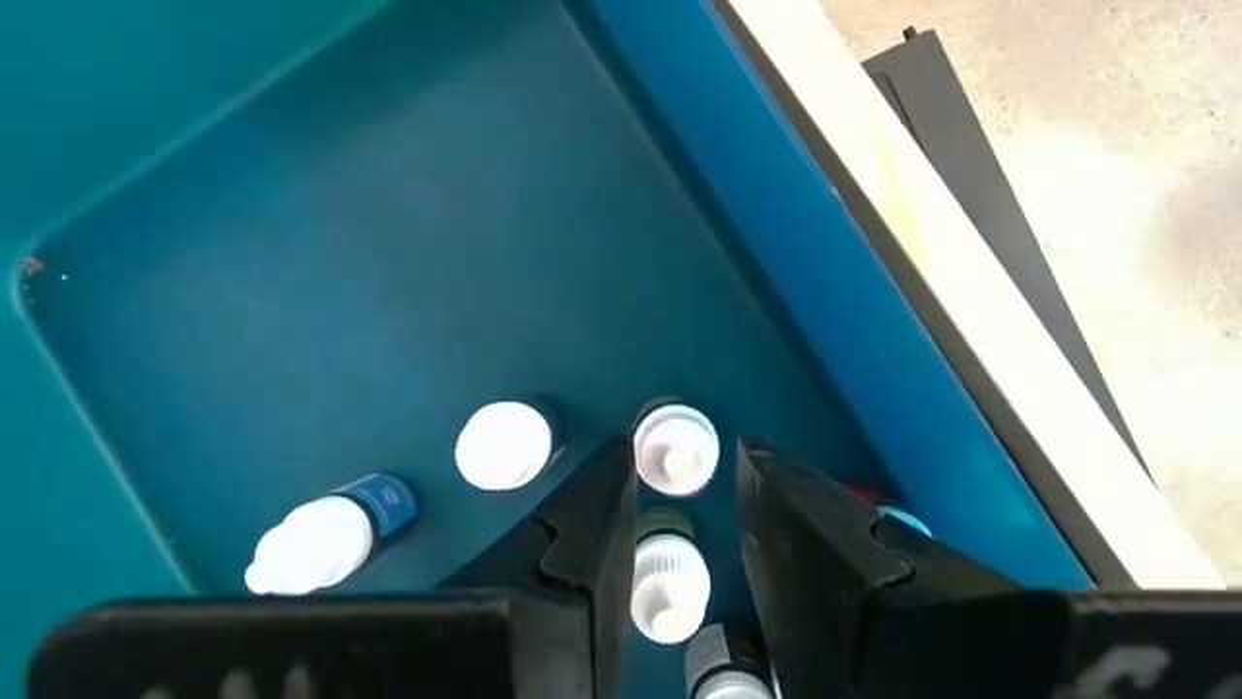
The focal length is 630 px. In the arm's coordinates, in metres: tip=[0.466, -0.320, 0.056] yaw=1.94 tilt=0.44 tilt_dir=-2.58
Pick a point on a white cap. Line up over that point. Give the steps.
White cap: at (674, 433)
Where the gripper would land: (690, 454)
Gap right in the picture ~ -0.003 m
Gap up in the picture ~ 0.003 m
Picture right, in the arm's axes = (cos(yaw), sin(yaw)) = (cos(1.94), sin(1.94)) = (-0.361, 0.933)
Picture up, in the arm's axes = (-sin(yaw), cos(yaw)) = (-0.933, -0.361)
Move = gap right * picture right + gap up * picture up = -0.003 * (-0.361, 0.933) + 0.003 * (-0.933, -0.361) = (-0.002, -0.004) m
Goal = tip + move = (0.466, -0.320) + (-0.002, -0.004) = (0.464, -0.324) m
Length of the move = sqrt((-0.002)**2 + (-0.004)**2) = 0.004 m
Lined up before the move (within 0.02 m)? 0.004 < 0.02, so yes
